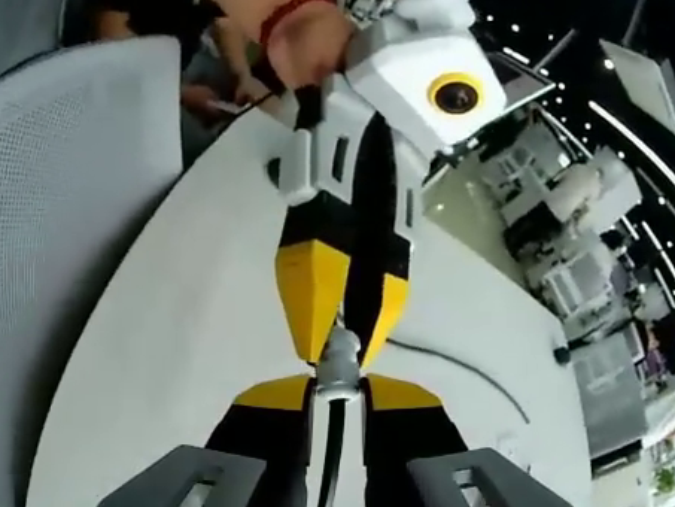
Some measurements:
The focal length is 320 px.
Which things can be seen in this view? There are yellow and black gripper fingers, a grey fitting, black cable, a white table, a grey mesh surface, people and ceiling lights.
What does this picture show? Two grippers with yellow-tipped fingers meet at a small grey fitting on a black cable, above a white table in a large indoor workspace.
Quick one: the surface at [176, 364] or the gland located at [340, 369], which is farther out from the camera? Ranking the gland located at [340, 369] and the surface at [176, 364] by depth, the farther comes out as the surface at [176, 364].
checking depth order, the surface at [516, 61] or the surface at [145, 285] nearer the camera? Comparing the surface at [516, 61] and the surface at [145, 285], the smaller distance from the camera belongs to the surface at [145, 285].
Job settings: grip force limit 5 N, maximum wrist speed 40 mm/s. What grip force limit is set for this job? The grip force limit is 5 N.
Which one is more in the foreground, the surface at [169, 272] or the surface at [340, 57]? Comparing the surface at [169, 272] and the surface at [340, 57], the smaller distance from the camera belongs to the surface at [340, 57].
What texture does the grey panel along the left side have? It has a fine mesh texture of tiny holes.
